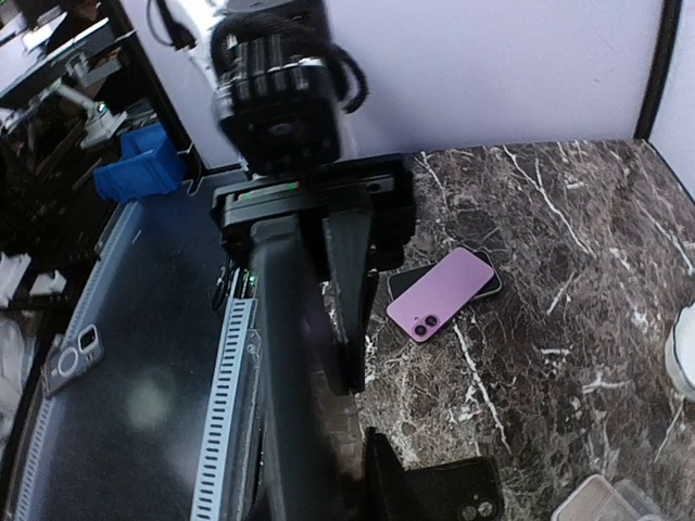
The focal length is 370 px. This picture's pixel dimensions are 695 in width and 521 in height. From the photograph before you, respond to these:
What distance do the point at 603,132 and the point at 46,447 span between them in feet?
4.08

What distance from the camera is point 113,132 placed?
1.05m

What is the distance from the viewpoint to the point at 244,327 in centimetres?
51.4

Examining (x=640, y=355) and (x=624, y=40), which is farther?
(x=624, y=40)

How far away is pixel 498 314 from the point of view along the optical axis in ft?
1.46

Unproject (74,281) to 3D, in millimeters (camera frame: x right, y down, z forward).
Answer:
(-573, 44, 672)

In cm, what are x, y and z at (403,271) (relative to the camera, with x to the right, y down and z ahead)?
(9.3, 1.5, 51.7)

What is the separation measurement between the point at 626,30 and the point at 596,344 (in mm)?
588

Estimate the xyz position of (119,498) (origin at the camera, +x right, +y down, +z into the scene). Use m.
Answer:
(-0.296, 0.323, 0.376)

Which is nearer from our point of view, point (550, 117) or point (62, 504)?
point (62, 504)

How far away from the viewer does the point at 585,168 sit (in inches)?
22.20

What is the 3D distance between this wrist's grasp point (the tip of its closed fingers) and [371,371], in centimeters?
35.6

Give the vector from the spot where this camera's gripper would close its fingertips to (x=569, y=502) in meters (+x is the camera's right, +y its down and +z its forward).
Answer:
(0.243, 0.200, 0.187)

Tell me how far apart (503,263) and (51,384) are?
77.3 centimetres

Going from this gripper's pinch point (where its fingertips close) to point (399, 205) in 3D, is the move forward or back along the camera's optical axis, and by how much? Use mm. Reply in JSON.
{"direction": "forward", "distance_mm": 100}

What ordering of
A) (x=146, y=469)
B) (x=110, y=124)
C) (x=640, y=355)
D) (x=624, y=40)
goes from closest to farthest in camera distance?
(x=640, y=355)
(x=146, y=469)
(x=624, y=40)
(x=110, y=124)

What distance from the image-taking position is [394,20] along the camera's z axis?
52.1cm

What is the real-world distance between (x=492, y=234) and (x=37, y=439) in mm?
832

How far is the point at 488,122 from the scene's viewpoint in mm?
659

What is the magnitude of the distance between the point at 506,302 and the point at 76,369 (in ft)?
2.25

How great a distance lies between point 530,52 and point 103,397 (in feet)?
3.06

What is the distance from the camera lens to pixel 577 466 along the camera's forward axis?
1.002ft

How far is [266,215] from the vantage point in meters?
0.17

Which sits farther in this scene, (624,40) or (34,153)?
(34,153)

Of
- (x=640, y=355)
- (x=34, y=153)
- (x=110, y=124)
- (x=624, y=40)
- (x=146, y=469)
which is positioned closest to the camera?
(x=640, y=355)

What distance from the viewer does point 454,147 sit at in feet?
2.33

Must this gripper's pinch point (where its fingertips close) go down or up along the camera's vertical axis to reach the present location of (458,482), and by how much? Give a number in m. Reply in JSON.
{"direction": "down", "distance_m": 0.178}
